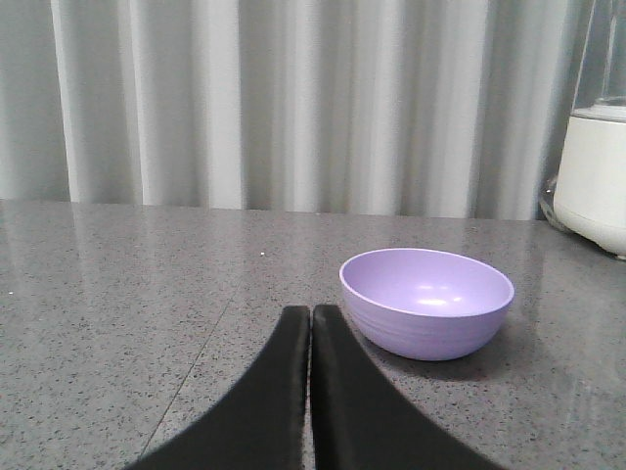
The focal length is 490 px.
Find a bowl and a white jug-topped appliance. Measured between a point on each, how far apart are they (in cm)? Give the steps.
Bowl: pixel (424, 304), depth ~ 43.5 cm
White jug-topped appliance: pixel (590, 195), depth ~ 61.5 cm
Difference in the image plane ~ 27.0 cm
Depth difference = 61.5 - 43.5 = 18.0 cm
Distance = sqrt(difference in the image plane**2 + depth difference**2) = sqrt(27.0**2 + 18.0**2) = 32.4 cm
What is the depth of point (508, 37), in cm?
72.6
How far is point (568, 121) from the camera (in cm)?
67.3
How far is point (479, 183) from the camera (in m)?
0.797
